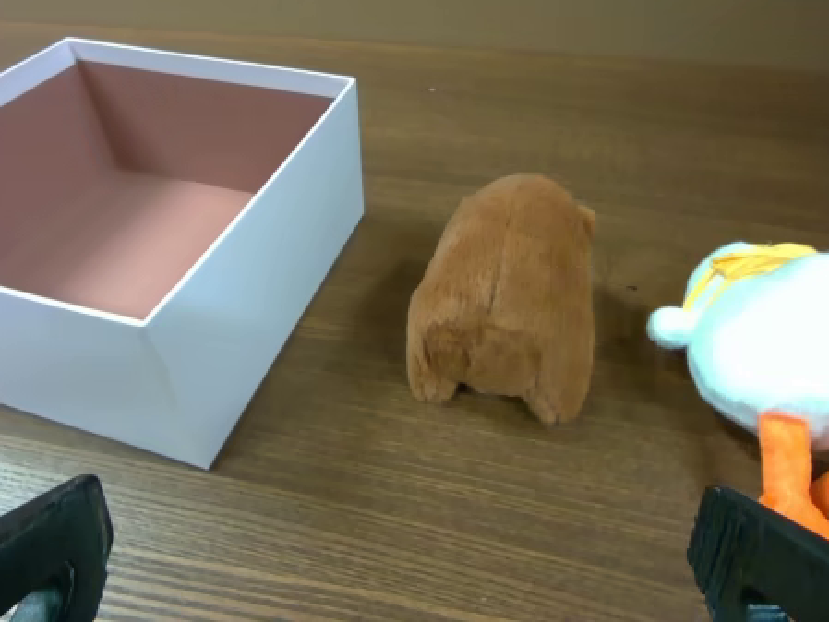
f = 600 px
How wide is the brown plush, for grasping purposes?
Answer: 75 mm.
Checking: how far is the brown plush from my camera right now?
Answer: 230 mm.
